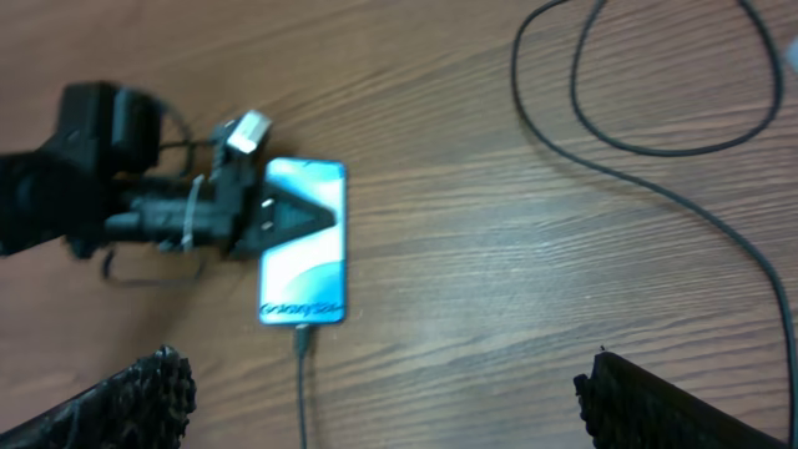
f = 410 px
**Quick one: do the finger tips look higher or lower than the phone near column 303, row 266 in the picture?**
lower

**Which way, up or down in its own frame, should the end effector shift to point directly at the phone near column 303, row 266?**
down

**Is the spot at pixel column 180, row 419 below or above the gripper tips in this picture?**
below

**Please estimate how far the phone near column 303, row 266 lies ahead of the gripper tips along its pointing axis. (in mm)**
251

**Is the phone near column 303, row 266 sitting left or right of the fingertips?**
left

